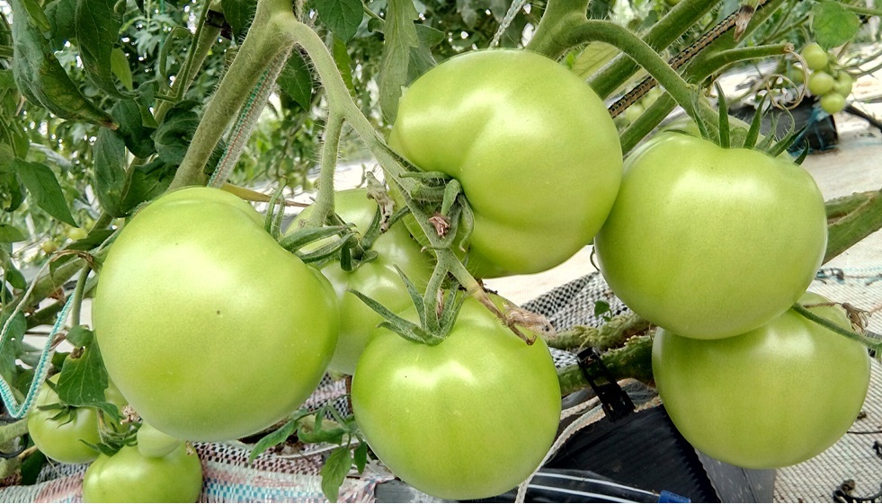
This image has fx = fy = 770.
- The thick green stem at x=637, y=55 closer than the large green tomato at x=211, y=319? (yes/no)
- no
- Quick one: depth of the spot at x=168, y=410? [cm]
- 24.6 centimetres
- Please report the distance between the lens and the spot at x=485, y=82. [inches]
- 9.7 inches
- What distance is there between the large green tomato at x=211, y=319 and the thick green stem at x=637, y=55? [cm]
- 17.5 centimetres
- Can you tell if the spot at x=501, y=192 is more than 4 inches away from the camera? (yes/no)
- yes
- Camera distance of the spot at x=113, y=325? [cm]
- 24.2 centimetres
